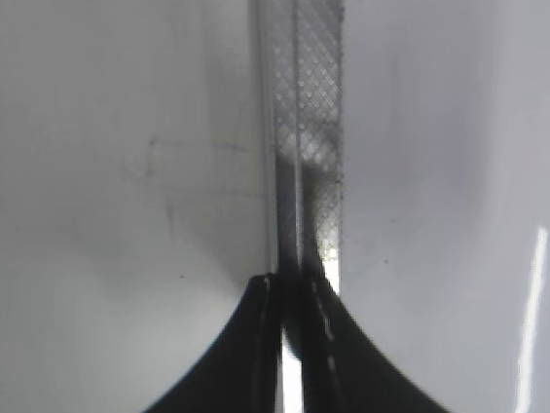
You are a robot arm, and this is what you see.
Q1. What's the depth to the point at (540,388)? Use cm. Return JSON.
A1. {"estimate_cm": 15.3}

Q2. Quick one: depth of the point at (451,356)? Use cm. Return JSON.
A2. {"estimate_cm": 14.4}

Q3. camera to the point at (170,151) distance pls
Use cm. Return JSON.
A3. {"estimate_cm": 11.2}

